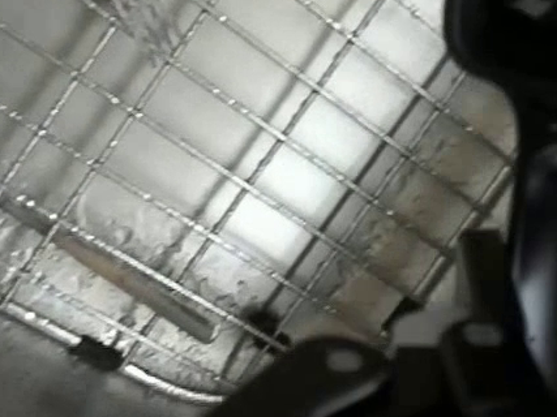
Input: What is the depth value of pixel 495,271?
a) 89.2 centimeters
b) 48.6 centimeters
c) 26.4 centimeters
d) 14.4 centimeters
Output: d) 14.4 centimeters
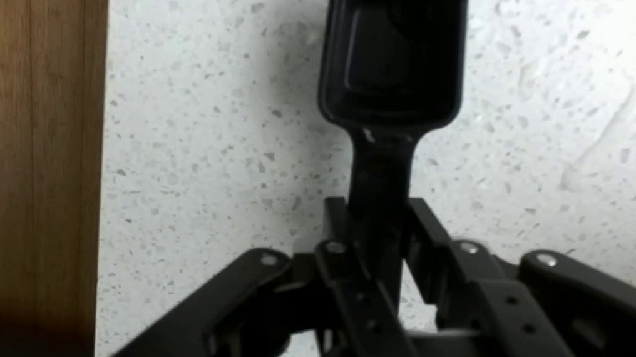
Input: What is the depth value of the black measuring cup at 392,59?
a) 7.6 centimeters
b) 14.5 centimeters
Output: b) 14.5 centimeters
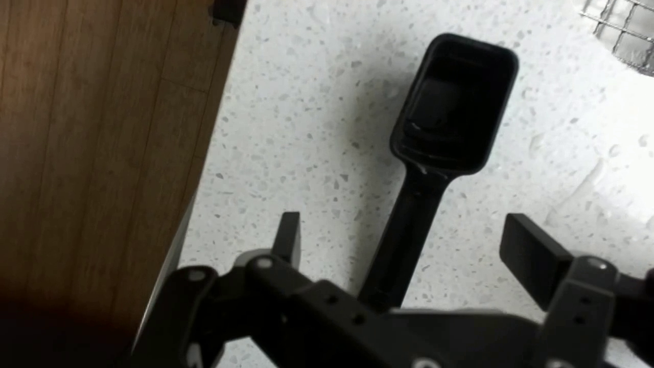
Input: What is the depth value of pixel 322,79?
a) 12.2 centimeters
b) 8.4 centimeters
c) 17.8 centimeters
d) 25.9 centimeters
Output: c) 17.8 centimeters
